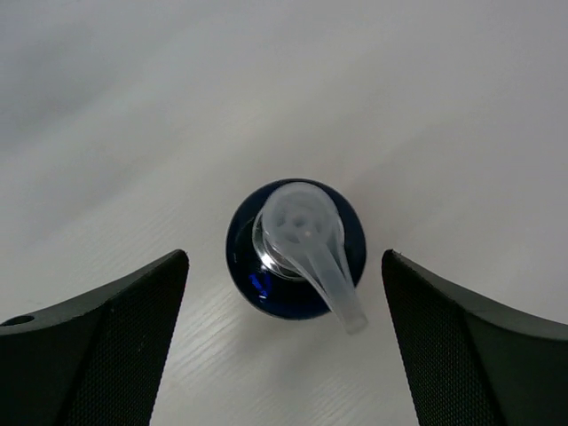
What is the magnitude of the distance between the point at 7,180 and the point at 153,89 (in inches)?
5.48

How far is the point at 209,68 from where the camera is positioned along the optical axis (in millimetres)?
301

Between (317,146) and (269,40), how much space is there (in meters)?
0.112

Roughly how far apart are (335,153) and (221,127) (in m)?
0.097

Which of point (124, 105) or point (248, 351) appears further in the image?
point (124, 105)

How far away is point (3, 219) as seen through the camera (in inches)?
10.63

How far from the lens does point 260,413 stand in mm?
233

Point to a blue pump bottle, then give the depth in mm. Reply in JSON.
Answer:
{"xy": [253, 271], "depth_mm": 136}

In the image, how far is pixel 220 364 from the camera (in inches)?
9.50

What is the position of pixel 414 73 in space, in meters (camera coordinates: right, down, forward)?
(0.109, -0.123, 0.297)

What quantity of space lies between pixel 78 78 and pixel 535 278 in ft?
1.329

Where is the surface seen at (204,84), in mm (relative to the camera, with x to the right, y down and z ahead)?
(-72, -112, 297)

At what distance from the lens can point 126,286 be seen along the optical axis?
100 millimetres

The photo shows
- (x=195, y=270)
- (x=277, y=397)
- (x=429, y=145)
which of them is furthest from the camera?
(x=429, y=145)

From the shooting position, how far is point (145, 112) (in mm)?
291

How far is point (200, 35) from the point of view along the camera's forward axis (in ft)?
1.017

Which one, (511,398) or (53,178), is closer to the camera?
(511,398)

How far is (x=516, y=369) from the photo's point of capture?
62 mm
